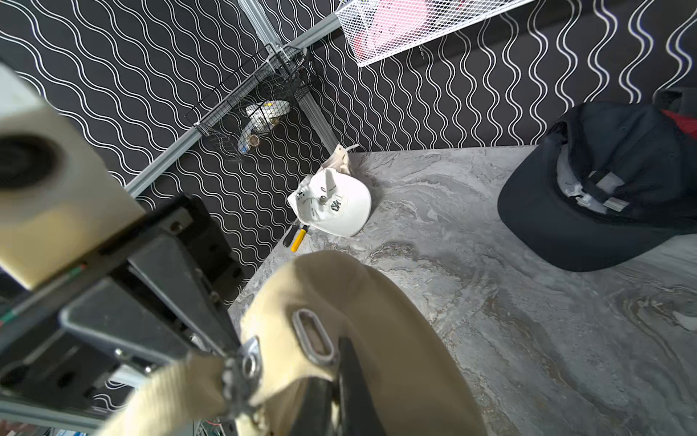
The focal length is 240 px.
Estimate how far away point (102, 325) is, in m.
0.095
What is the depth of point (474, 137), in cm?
63.9
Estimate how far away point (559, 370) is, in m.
0.311
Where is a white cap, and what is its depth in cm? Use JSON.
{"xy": [330, 200], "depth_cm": 76.5}
